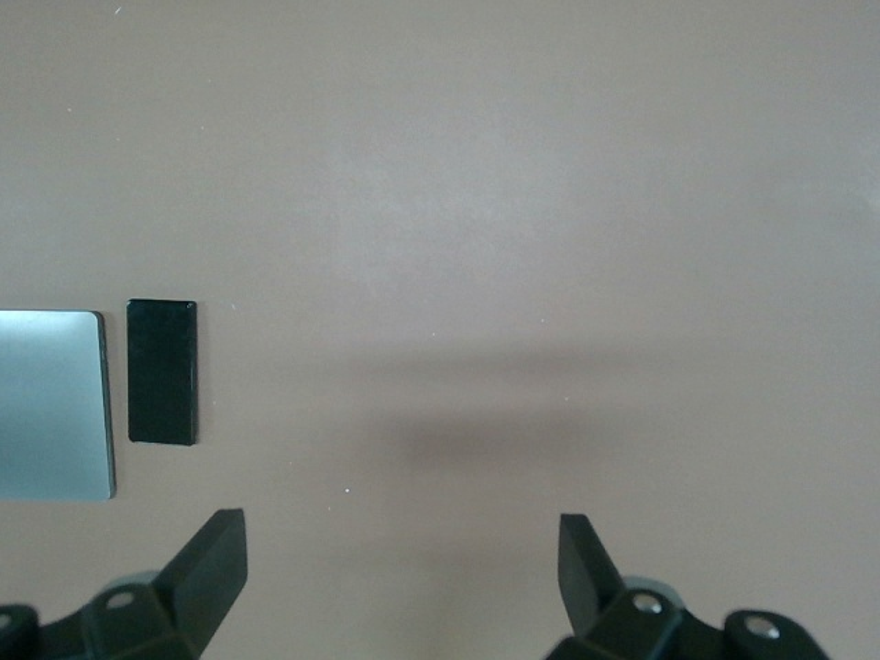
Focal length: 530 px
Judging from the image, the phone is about 15.6 cm long.
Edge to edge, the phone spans 7.5 cm.
